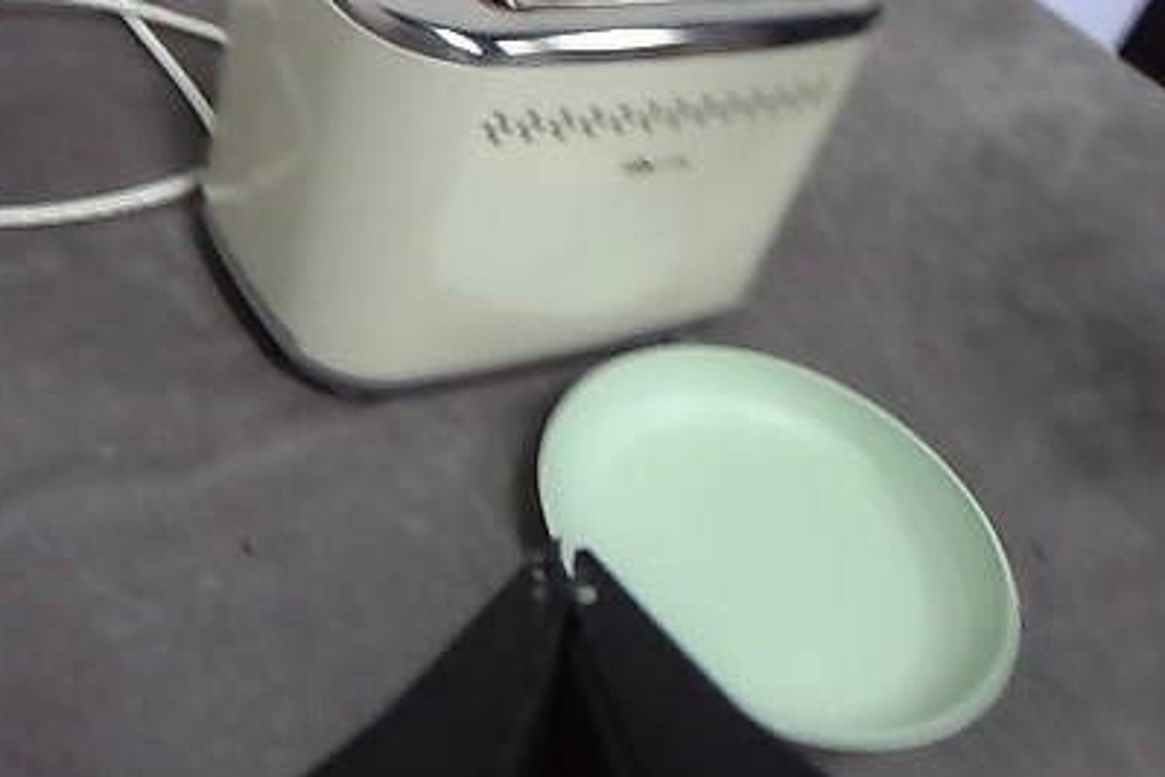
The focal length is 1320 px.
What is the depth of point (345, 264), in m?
0.490
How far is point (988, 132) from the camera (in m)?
0.885
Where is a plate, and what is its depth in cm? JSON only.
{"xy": [775, 547], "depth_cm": 54.0}
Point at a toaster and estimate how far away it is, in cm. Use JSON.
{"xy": [527, 138], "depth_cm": 46.5}
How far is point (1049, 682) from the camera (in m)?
0.538
